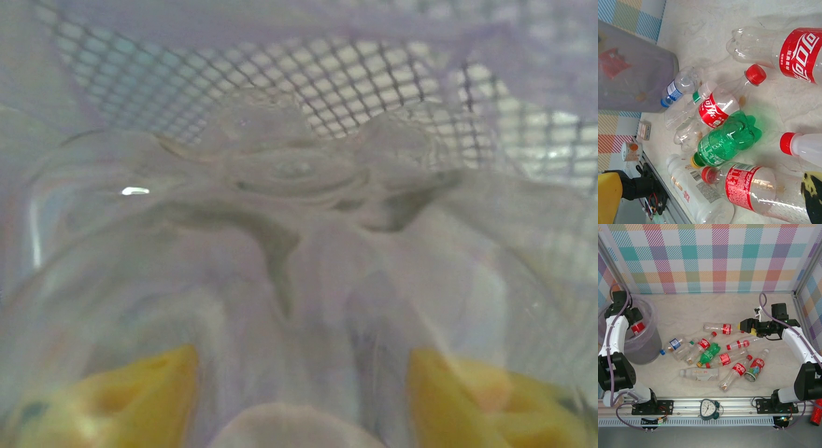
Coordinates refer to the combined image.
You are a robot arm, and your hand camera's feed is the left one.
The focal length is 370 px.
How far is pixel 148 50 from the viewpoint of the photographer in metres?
0.294

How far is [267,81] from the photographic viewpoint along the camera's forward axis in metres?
0.315

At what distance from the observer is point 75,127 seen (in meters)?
0.277

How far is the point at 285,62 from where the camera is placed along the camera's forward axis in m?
0.317

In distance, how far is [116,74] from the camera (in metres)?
0.285

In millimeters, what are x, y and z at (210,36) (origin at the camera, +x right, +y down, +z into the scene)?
(-72, -162, 314)

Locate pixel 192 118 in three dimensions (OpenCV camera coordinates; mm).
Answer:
(-84, -88, 304)

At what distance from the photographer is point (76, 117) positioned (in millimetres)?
277

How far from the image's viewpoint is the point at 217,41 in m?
0.313

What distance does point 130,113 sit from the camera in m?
0.302

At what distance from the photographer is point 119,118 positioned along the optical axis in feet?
0.991
